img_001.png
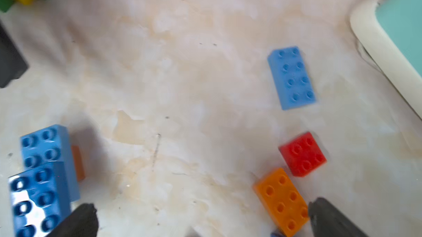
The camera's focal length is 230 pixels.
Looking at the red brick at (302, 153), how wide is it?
roughly 38 millimetres
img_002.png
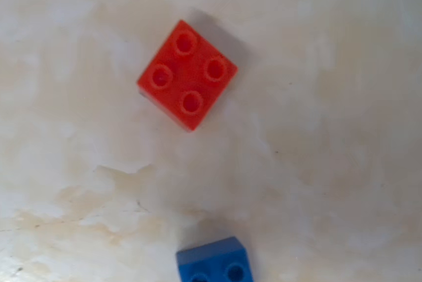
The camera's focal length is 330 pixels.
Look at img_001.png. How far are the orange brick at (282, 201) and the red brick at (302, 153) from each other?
roughly 49 millimetres
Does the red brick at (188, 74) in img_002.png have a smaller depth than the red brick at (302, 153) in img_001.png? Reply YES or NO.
YES
